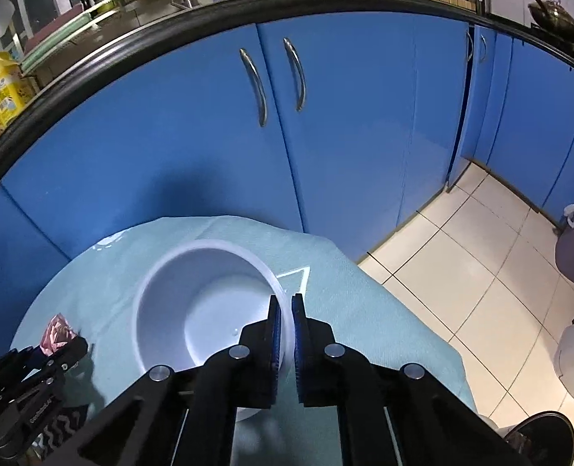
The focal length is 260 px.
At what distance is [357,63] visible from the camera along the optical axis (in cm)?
35.2

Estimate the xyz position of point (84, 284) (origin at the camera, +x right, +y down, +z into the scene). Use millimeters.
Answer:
(-233, 59, 222)

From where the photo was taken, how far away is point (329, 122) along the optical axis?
0.404 m

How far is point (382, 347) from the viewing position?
140 mm

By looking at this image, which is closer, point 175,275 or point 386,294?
point 175,275

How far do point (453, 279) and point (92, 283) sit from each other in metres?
0.957

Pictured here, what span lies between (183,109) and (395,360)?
321mm

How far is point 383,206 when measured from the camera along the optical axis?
2.331 ft

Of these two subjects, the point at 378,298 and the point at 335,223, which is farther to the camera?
the point at 335,223

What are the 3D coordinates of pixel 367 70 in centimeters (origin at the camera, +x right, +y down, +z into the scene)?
(14.2, -28.8, 37.3)

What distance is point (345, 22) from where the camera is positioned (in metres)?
0.289

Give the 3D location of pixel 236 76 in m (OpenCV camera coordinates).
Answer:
(-0.062, -0.195, 0.271)

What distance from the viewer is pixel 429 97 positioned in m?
0.526

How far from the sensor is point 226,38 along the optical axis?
23.0cm

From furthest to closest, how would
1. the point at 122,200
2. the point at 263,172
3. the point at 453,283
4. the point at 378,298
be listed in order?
the point at 453,283
the point at 263,172
the point at 122,200
the point at 378,298

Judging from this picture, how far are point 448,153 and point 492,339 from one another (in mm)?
682

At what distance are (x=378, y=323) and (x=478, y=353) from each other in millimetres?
747

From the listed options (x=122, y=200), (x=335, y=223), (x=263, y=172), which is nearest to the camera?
(x=122, y=200)

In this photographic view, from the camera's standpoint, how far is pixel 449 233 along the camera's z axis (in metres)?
0.857

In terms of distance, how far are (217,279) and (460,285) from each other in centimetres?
87.2

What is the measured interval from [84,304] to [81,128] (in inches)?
7.58

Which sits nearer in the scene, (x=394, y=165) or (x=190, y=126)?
(x=190, y=126)

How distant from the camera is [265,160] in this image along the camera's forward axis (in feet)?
1.244
